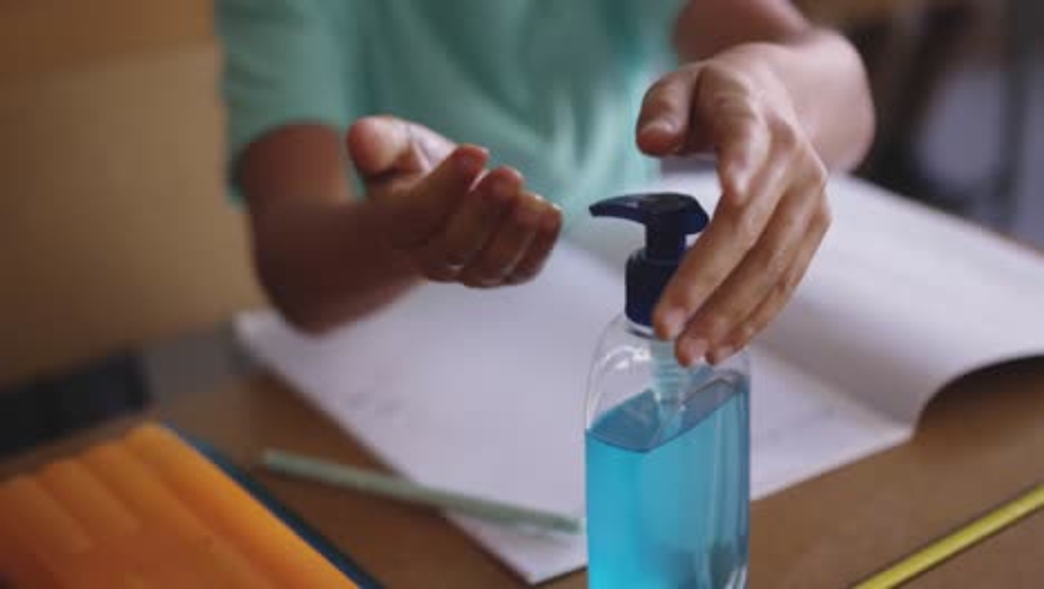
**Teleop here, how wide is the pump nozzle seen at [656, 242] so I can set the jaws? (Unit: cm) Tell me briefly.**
Something like 4.6 cm.

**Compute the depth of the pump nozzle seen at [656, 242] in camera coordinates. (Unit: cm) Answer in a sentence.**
That's 66.6 cm.

